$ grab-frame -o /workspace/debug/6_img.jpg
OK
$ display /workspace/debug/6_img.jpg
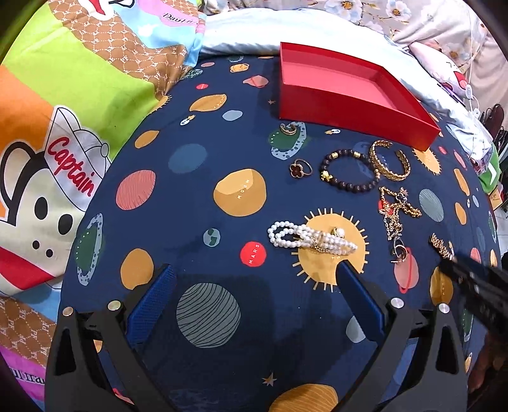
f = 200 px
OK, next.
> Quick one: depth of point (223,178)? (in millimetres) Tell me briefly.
The camera is 177 millimetres from point (223,178).
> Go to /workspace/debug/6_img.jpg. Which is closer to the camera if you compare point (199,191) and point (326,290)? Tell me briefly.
Point (326,290) is nearer.
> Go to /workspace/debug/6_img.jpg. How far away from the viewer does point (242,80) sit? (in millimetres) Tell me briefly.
279 millimetres, roughly.
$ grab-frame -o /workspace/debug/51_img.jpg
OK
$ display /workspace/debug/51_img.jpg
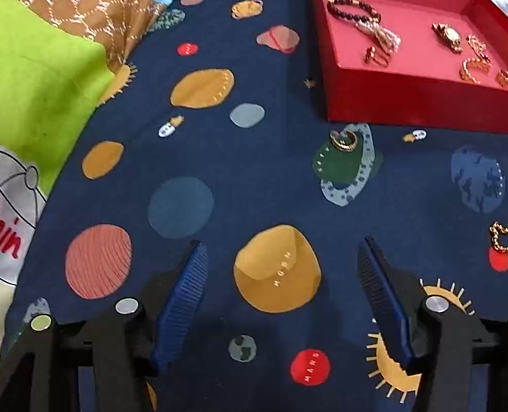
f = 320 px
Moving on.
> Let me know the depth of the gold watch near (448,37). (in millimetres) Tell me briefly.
I'd estimate 258 millimetres.
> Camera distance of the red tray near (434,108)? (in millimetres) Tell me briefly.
Roughly 190 millimetres from the viewpoint.
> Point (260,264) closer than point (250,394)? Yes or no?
no
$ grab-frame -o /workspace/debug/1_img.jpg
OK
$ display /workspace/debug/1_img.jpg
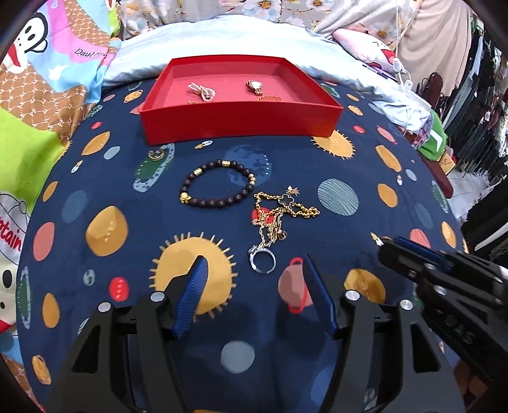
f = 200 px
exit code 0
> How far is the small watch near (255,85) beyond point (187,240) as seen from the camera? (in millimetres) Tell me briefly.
Roughly 143 millimetres farther from the camera.
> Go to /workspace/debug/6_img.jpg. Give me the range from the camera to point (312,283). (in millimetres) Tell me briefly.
Somewhere near 133 millimetres.
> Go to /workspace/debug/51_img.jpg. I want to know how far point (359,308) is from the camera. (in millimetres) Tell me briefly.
About 156 millimetres from the camera.
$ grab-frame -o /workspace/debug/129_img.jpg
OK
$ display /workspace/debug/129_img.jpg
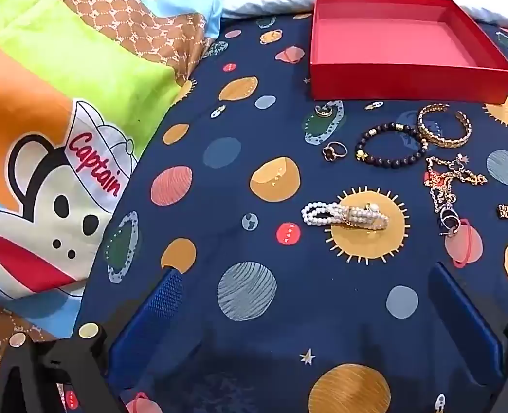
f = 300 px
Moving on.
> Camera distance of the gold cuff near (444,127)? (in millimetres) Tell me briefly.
I'd estimate 257 millimetres.
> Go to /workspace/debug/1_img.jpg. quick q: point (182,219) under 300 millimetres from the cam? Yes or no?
yes
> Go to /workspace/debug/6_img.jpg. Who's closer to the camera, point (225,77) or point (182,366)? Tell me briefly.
I'd say point (182,366).
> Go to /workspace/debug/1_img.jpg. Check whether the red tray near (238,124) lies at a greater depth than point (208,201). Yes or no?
yes
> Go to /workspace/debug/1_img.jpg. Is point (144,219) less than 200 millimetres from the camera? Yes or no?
yes
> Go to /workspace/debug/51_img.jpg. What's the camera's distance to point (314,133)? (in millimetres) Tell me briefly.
Looks like 212 millimetres.
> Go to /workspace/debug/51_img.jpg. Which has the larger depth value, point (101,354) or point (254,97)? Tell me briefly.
Point (254,97), it's more distant.
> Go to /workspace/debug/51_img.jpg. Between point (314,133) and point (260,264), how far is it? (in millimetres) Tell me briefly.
Straight line: 100 millimetres.
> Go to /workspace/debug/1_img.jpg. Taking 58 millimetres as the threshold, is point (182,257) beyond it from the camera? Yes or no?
yes
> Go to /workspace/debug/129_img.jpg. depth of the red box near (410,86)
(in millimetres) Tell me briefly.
About 269 millimetres.
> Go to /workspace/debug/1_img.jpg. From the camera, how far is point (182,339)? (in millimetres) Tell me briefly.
109 millimetres or so.
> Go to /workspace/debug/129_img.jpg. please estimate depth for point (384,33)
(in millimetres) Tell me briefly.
Somewhere near 374 millimetres.
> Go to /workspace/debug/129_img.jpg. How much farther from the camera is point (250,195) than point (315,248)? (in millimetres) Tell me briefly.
41 millimetres behind.
